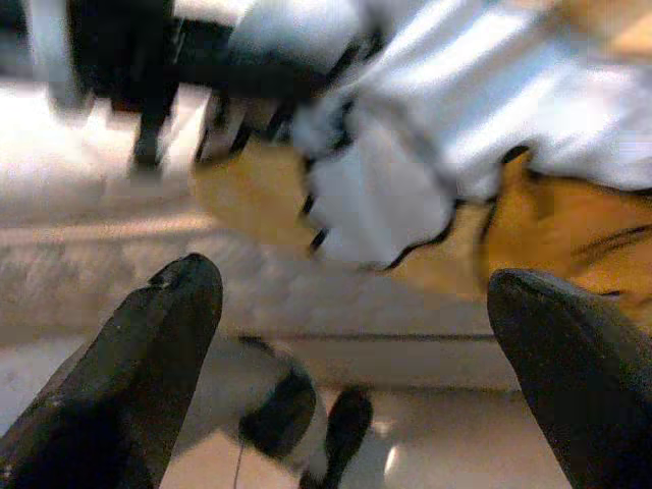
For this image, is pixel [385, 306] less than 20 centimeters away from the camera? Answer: No
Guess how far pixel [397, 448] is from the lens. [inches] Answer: 25.6 inches
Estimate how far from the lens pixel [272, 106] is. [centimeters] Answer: 19.1 centimeters
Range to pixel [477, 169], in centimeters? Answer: 20.8 centimeters
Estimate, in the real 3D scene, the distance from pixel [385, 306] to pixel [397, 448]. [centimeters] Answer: 35.9 centimeters
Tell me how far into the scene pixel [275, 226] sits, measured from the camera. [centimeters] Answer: 26.8 centimeters
